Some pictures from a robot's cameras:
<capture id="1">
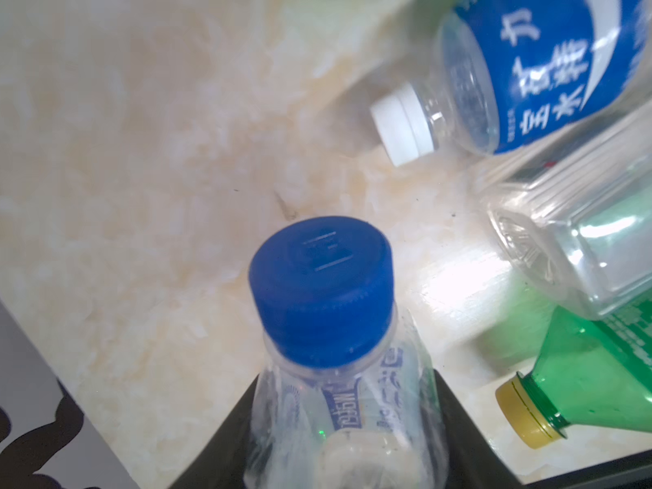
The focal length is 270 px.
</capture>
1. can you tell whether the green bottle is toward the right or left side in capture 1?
Right
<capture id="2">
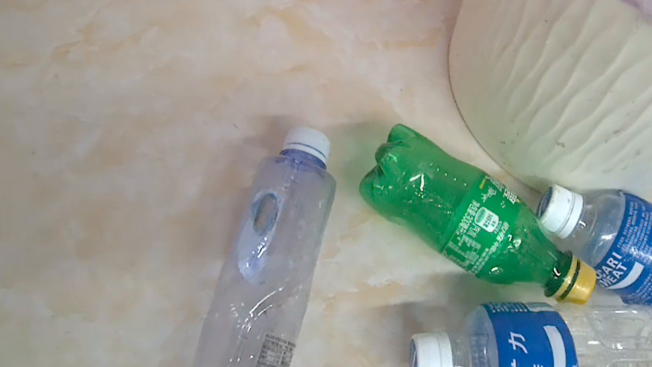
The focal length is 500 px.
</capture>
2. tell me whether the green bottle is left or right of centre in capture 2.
Right
